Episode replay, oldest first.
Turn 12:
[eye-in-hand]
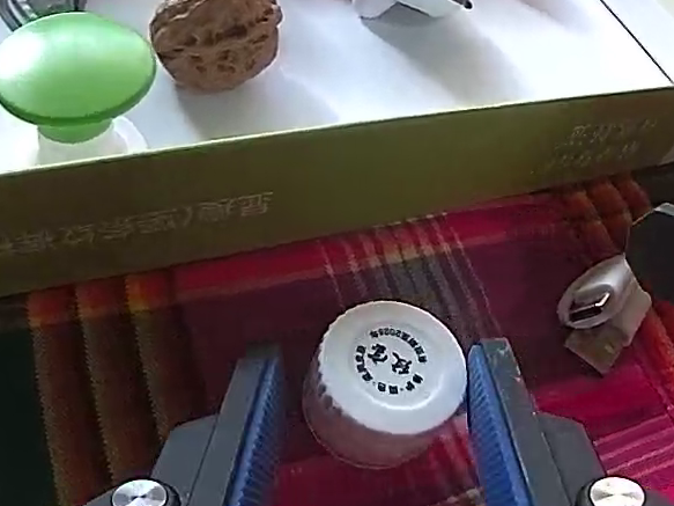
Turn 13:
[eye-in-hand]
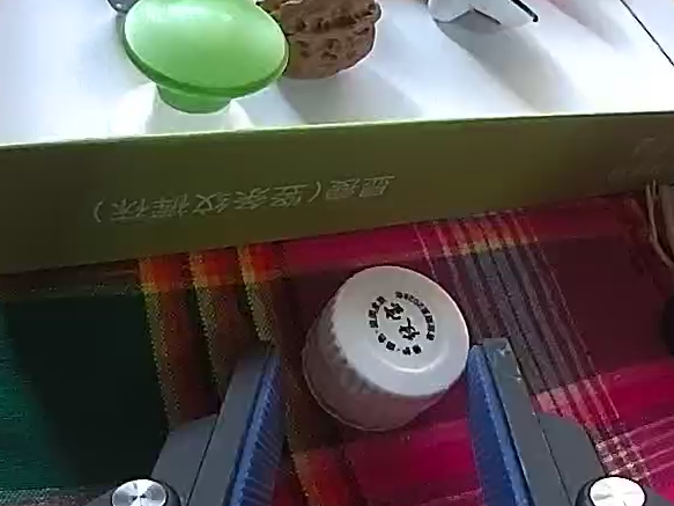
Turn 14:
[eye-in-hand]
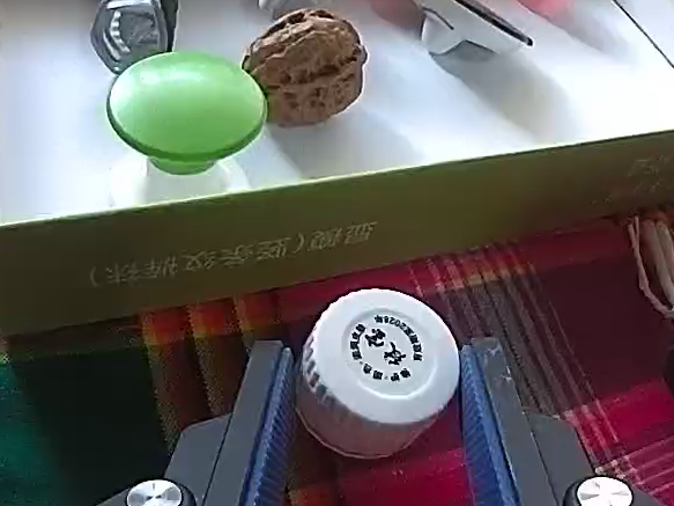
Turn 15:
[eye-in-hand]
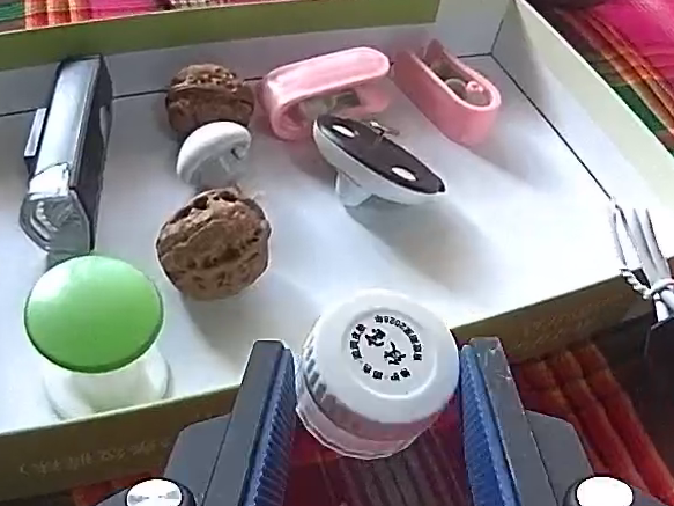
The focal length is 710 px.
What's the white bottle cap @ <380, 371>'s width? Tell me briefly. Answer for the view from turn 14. To grasp the white bottle cap @ <380, 371>, the gripper must open about 2.6 cm.
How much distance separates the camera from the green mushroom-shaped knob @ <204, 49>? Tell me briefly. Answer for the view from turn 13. Looking through the camera, the green mushroom-shaped knob @ <204, 49> is about 13.1 cm away.
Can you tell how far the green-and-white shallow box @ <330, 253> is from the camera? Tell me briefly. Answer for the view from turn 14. The green-and-white shallow box @ <330, 253> has a depth from the camera of 15.1 cm.
